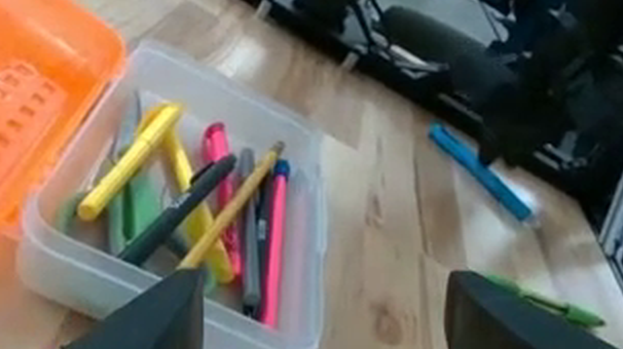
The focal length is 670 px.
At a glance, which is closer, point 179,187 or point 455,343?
point 455,343

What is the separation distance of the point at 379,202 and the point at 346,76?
0.733 ft

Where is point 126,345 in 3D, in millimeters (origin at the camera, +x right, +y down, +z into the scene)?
(-22, 20, 76)

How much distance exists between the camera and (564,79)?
55.1 centimetres

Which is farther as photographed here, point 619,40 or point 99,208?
point 619,40

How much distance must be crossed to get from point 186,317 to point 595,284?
0.576 m

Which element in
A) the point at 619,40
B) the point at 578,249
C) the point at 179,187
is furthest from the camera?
the point at 578,249

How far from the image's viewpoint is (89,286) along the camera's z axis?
251 millimetres

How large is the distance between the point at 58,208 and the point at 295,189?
0.558 feet

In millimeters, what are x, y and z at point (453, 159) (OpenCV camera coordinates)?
(138, -15, 662)

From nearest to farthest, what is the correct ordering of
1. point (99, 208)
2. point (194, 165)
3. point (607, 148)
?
point (99, 208) < point (194, 165) < point (607, 148)

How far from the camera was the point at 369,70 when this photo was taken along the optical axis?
73.0 cm

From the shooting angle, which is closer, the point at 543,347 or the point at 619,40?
the point at 543,347

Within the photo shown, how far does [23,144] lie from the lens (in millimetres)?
325

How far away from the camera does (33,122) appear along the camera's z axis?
343 mm

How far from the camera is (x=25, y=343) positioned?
0.796ft

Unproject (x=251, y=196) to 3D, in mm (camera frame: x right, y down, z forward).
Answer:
(-34, 12, 375)

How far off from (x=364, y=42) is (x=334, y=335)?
44.7 centimetres

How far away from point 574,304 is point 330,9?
0.380 m

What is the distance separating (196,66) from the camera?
42.7 cm

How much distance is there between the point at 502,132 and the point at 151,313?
21.80 inches

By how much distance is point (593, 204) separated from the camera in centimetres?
76.6

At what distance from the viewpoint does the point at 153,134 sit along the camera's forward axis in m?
0.367
